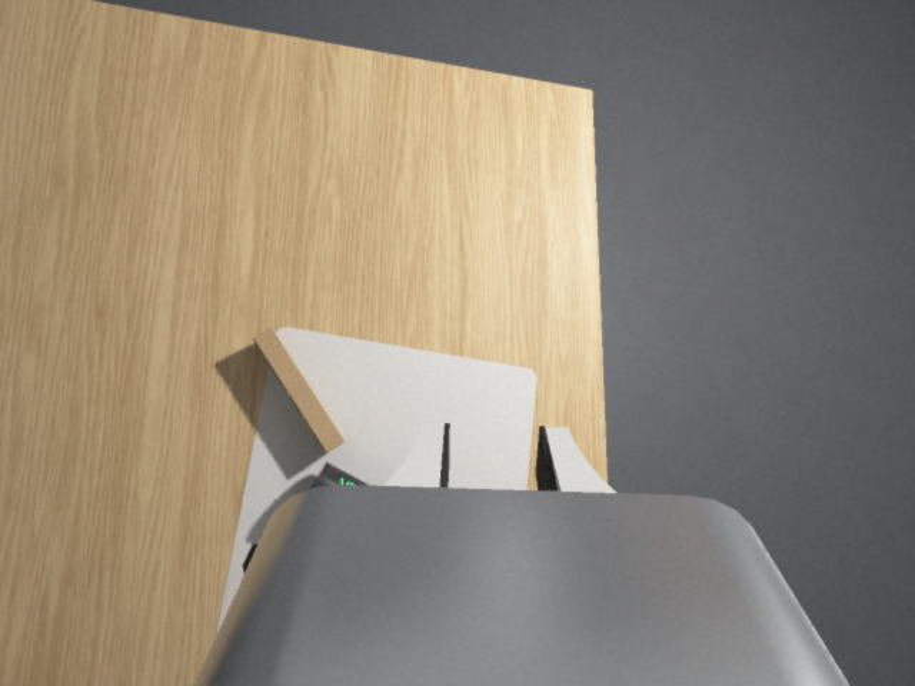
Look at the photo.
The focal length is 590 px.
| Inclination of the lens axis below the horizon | 72 deg |
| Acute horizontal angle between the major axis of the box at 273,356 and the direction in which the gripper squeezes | 54 deg |
